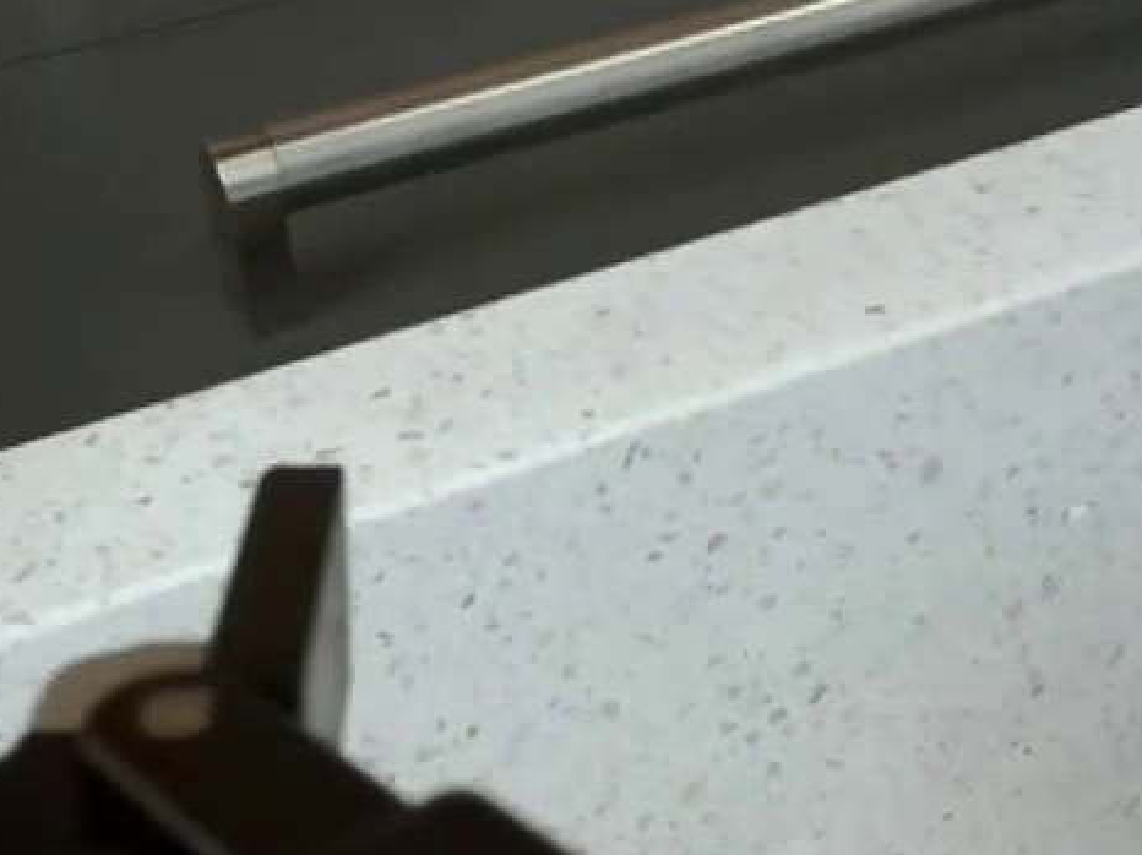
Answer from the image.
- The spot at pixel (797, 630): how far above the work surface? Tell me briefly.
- The spot at pixel (797, 630) is 0.000 m above the work surface.
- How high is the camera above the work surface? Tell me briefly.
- The camera is 0.178 m above the work surface.
